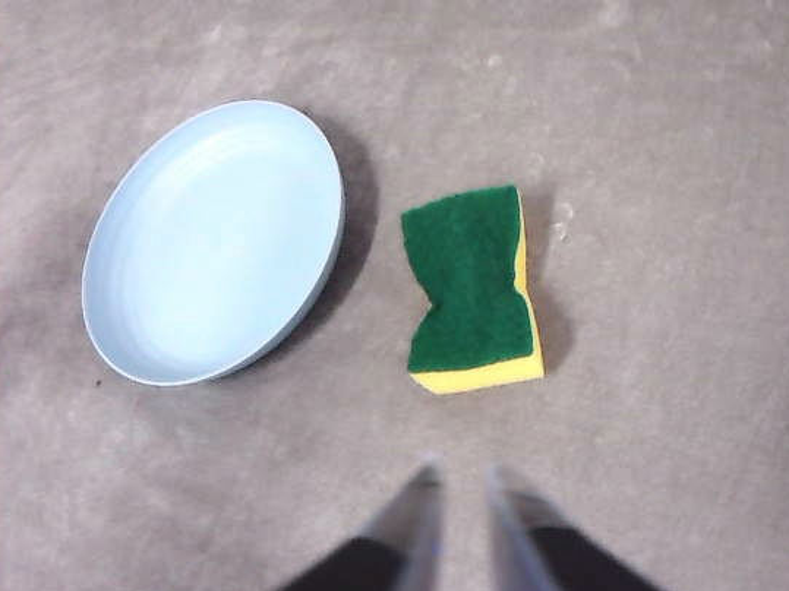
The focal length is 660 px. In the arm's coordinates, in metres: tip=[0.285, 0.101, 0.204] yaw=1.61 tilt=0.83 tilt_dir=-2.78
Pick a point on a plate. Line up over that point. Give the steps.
Plate: pixel (212, 249)
Spot straight below the gripper: (602, 567)
Error right in the picture ≈ -0.243 m
Error up in the picture ≈ 0.209 m
Picture right, in the arm's axes = (cos(yaw), sin(yaw)) = (cos(1.61), sin(1.61)) = (-0.039, 0.999)
Picture up, in the arm's axes = (-sin(yaw), cos(yaw)) = (-0.999, -0.039)
Move = error right × picture right + error up × picture up = -0.243 × (-0.039, 0.999) + 0.209 × (-0.999, -0.039) = (-0.199, -0.251) m
Target = tip + move = (0.285, 0.101) + (-0.199, -0.251) = (0.086, -0.150) m
Length of the move = √((-0.199)² + (-0.251)²) = 0.320 m
Lined up already (within 0.02 m)? 0.320 ≥ 0.02, so no
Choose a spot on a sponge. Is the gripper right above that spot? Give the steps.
Sponge: pixel (476, 340)
Spot straight below the gripper: (602, 567)
Error right in the picture ≈ -0.048 m
Error up in the picture ≈ 0.105 m
Picture right, in the arm's axes = (cos(yaw), sin(yaw)) = (cos(1.61), sin(1.61)) = (-0.039, 0.999)
Picture up, in the arm's axes = (-sin(yaw), cos(yaw)) = (-0.999, -0.039)
Move = error right × picture right + error up × picture up = -0.048 × (-0.039, 0.999) + 0.105 × (-0.999, -0.039) = (-0.103, -0.052) m
Target = tip + move = (0.285, 0.101) + (-0.103, -0.052) = (0.182, 0.049) m
Length of the move = √((-0.103)² + (-0.052)²) = 0.115 m
Lined up (within 0.02 m)? 0.115 ≥ 0.02, so no
